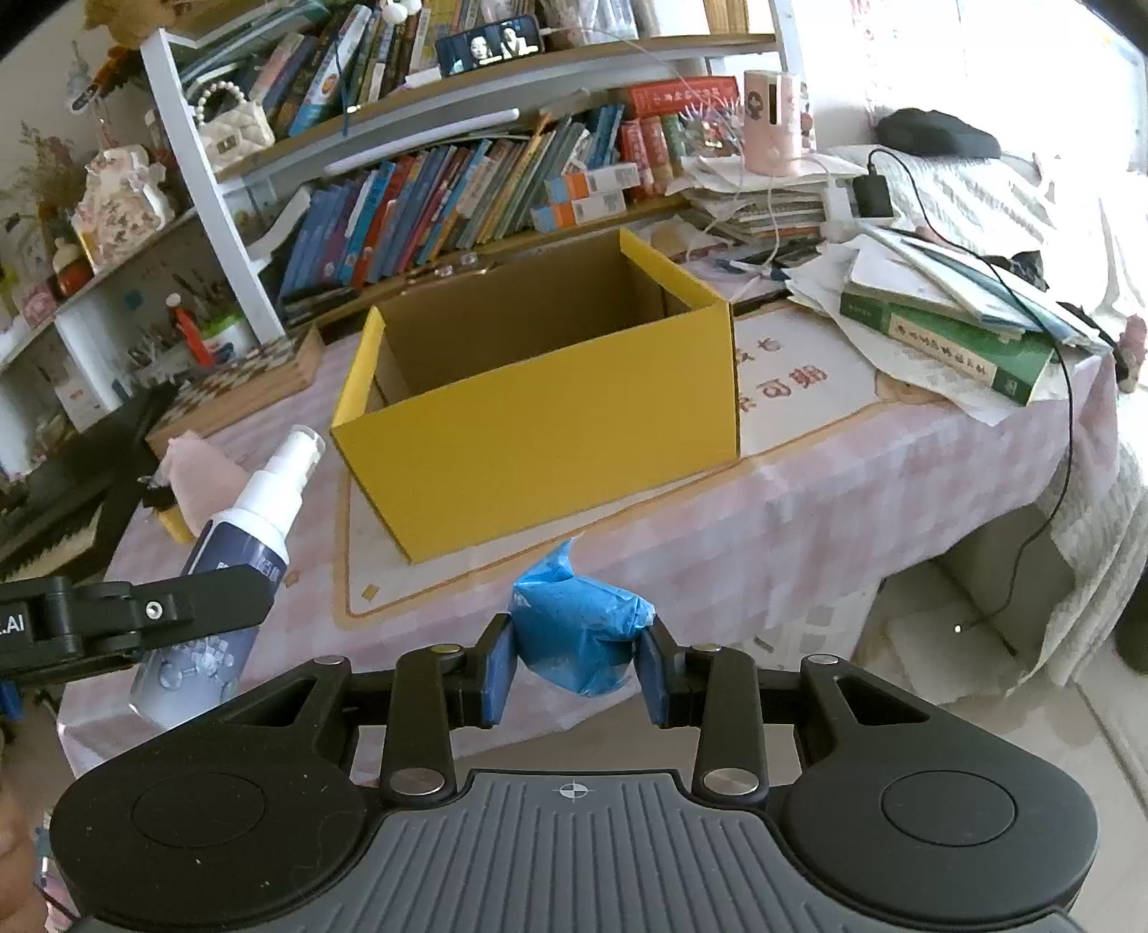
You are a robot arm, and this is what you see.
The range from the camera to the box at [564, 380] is 11.5 inches.
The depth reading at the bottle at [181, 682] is 4.6 inches.
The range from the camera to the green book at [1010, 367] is 13.0 inches.
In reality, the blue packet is 1.4 inches wide.
